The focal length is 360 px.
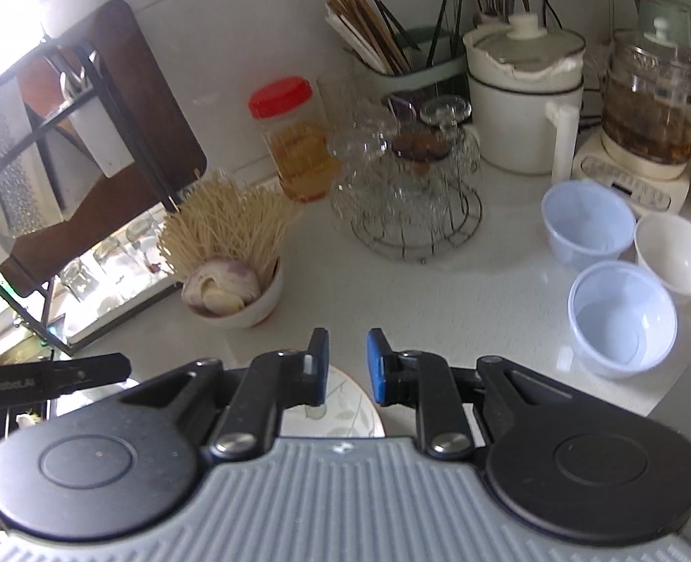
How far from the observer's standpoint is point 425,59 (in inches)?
18.35

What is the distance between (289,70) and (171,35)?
18.9cm

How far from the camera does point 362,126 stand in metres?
0.383

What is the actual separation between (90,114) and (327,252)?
0.332 m

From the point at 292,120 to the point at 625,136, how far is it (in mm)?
457

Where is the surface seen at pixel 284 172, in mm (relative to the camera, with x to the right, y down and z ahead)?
(-90, -157, 509)

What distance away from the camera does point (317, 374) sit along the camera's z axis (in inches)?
3.94

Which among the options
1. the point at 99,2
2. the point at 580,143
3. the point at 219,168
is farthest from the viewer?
the point at 219,168

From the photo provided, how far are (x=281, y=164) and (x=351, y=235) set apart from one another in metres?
0.150

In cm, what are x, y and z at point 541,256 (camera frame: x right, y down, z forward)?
(22.5, -2.4, 37.5)

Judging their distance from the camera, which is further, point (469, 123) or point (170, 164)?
point (469, 123)

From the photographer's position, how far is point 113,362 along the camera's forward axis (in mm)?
185

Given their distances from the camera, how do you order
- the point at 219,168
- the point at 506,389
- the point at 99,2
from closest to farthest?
the point at 506,389 < the point at 99,2 < the point at 219,168

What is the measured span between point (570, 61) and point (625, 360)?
33.5 centimetres

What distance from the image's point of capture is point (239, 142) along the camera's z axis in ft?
1.736

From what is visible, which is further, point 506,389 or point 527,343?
point 527,343

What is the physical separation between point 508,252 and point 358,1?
38.7 centimetres

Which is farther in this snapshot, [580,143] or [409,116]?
[580,143]

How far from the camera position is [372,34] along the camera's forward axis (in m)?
0.397

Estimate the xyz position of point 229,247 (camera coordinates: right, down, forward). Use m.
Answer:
(-0.123, -0.035, 0.372)

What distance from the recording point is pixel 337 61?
49.2 cm

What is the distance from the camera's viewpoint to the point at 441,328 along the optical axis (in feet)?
1.167

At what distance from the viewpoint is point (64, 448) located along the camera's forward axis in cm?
4.5
